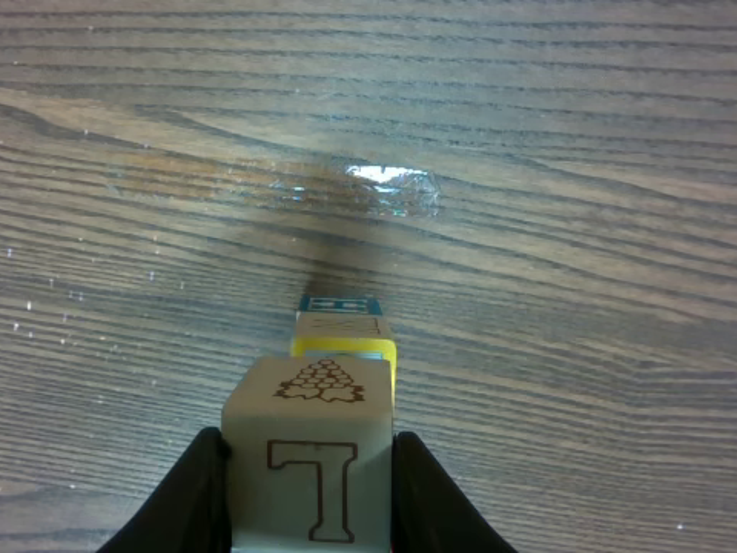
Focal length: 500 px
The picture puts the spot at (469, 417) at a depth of 0.210 m.
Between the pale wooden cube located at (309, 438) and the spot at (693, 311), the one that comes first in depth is the pale wooden cube located at (309, 438).
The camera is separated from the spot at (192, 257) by 0.194 m.
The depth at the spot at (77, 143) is 0.186 m.
